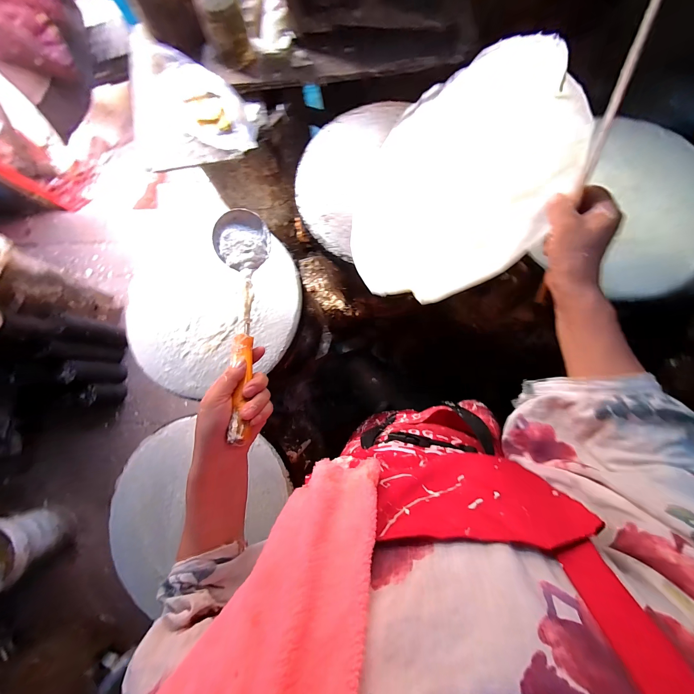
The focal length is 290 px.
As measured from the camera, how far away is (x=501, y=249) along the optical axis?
0.381 m

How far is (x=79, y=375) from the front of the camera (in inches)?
53.29

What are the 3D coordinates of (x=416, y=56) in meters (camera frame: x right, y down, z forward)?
(0.153, -0.638, 0.641)

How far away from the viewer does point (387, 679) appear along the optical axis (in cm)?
14.4

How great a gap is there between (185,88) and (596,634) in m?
1.041

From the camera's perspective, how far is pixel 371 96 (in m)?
0.943

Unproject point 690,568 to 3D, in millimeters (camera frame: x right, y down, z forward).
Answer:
(212, 136, 180)

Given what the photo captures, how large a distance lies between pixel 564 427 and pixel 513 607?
0.849ft

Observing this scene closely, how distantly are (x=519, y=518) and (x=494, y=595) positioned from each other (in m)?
0.076

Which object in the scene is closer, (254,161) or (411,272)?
(411,272)

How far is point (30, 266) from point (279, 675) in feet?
5.669

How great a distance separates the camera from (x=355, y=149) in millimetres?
587

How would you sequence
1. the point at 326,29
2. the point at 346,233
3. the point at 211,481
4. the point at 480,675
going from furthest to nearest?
the point at 326,29, the point at 346,233, the point at 211,481, the point at 480,675

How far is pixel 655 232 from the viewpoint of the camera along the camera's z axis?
0.529 metres

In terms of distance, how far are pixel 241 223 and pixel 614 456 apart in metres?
0.584

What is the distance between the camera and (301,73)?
653 mm

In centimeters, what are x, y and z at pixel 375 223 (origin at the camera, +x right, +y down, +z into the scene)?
(5.3, -23.2, 55.0)

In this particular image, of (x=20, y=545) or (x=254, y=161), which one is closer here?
(x=254, y=161)

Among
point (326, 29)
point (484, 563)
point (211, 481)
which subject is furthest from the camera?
point (326, 29)

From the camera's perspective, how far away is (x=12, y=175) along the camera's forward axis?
5.764ft

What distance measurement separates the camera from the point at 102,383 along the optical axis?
1446 mm

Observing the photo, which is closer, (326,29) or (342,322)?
(326,29)

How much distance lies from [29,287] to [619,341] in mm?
1843
